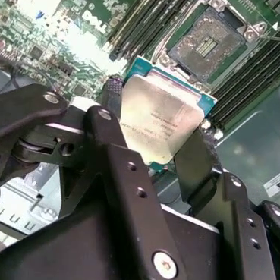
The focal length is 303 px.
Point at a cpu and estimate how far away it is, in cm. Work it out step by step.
Pixel: (162, 118)
Edges: (121, 94), (189, 136)
Span in pixels = √((189 - 121)² + (136 - 94)²) = 80 px
Actual span ≈ 4.1 cm
Depth = focal length × actual span / span in pixels = 303 × 4.1 / 80 = 15.5 cm
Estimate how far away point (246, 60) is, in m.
0.305
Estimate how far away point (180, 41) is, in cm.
29.6
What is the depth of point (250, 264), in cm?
7.5
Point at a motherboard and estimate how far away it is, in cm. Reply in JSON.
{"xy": [53, 34], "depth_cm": 30.1}
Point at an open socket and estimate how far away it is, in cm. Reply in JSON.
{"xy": [211, 34], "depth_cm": 29.1}
